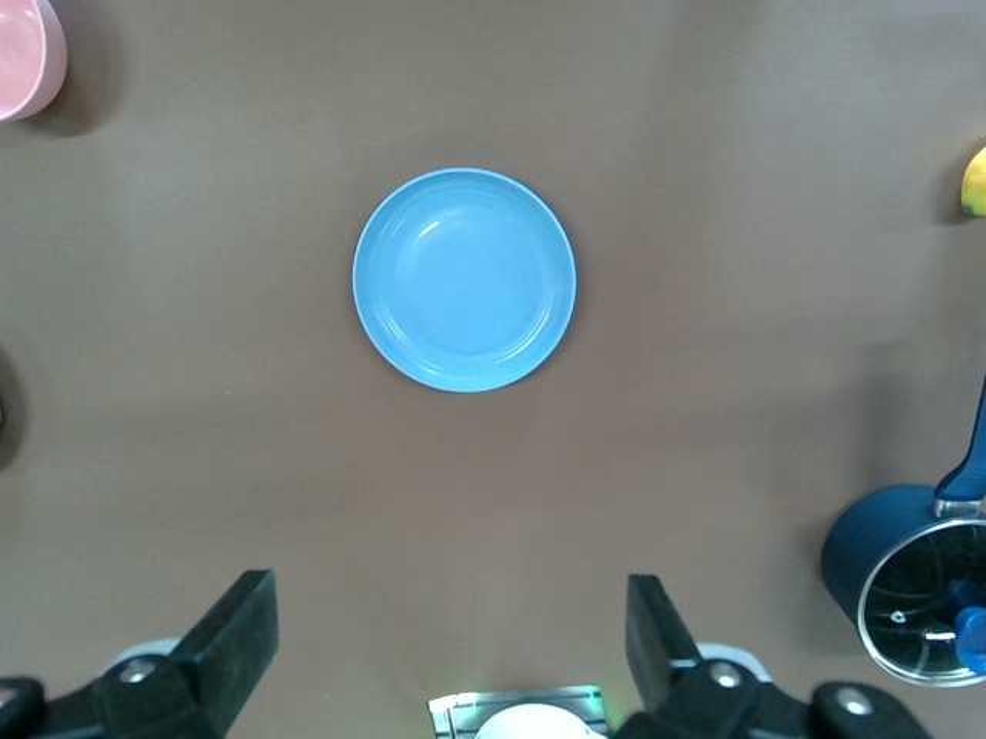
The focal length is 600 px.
Q: Quick one: fingertip distance to the blue plate @ (464, 279), in metres?
A: 0.413 metres, roughly.
